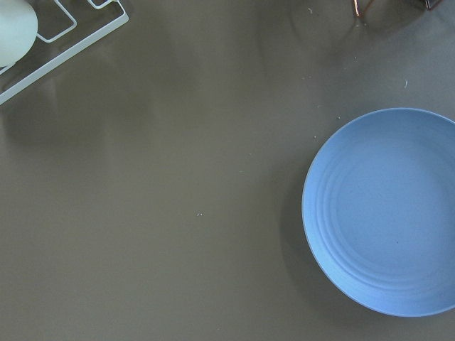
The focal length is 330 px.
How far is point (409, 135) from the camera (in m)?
0.388
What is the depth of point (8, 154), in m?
0.399
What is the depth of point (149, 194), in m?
0.392
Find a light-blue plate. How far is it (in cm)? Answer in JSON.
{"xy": [378, 202], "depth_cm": 38.7}
